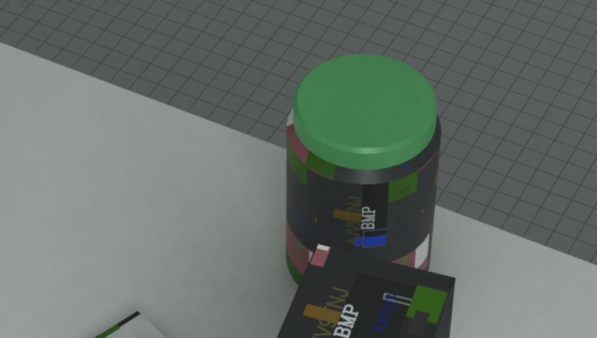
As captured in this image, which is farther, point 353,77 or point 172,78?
point 172,78

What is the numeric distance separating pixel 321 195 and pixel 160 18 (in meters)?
1.218

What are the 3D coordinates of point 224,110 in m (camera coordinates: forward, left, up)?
(2.065, 0.077, 0.061)

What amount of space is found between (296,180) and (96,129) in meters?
0.185

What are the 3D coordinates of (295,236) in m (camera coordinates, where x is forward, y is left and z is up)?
(1.014, 0.002, -0.035)

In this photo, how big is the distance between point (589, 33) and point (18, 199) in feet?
3.874

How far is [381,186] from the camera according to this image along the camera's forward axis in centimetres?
96.0

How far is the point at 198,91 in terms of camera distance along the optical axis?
2086 millimetres

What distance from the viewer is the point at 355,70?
3.235 ft

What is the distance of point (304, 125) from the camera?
95.9 cm

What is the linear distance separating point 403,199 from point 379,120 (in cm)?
4.3

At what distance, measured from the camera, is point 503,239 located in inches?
42.11

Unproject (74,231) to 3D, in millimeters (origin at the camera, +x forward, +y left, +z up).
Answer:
(1071, 122, -34)

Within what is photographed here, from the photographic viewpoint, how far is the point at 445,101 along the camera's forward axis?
2.079m

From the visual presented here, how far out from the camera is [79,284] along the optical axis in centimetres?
104.4

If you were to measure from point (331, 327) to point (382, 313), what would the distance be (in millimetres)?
21

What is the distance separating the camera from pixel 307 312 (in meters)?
0.749

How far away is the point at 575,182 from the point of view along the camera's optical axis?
1996 millimetres

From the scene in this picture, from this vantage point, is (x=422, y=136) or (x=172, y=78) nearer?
(x=422, y=136)

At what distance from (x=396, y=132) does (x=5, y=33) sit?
49.37 inches
